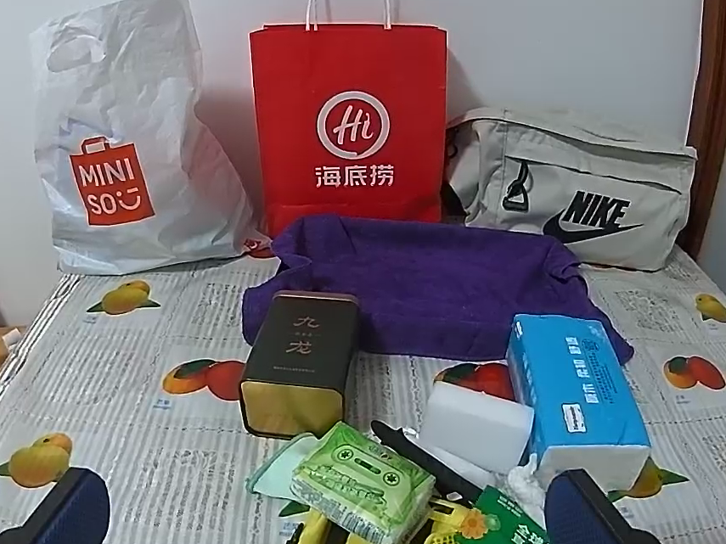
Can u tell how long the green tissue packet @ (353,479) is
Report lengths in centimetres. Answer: Approximately 8.0 centimetres.
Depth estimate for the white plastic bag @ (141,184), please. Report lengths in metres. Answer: Its depth is about 0.528 metres.
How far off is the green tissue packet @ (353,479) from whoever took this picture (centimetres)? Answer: I'd estimate 29.6 centimetres.
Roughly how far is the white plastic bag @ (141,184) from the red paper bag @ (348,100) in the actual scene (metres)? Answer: About 0.256 metres.
